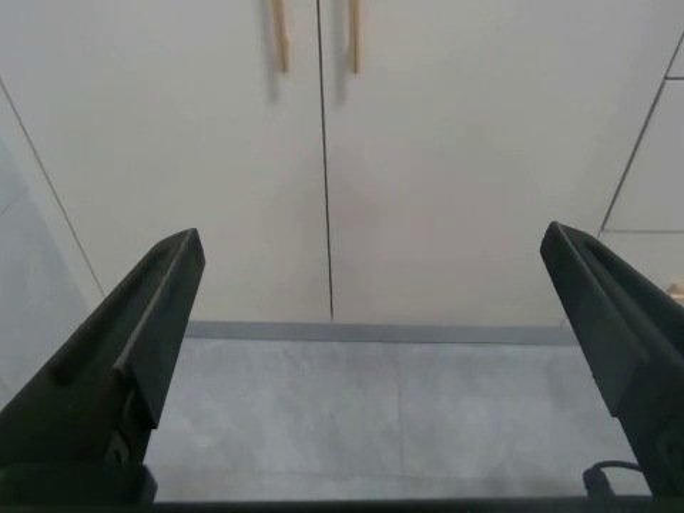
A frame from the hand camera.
* **camera-to-spot at pixel <674, 57> distance:** 0.52 m.
* **distant one of the double cabinet doors at <312, 170>, the spot at pixel <569, 413>:** The spot at pixel <569, 413>.
* **floor pixel:** <371, 413>
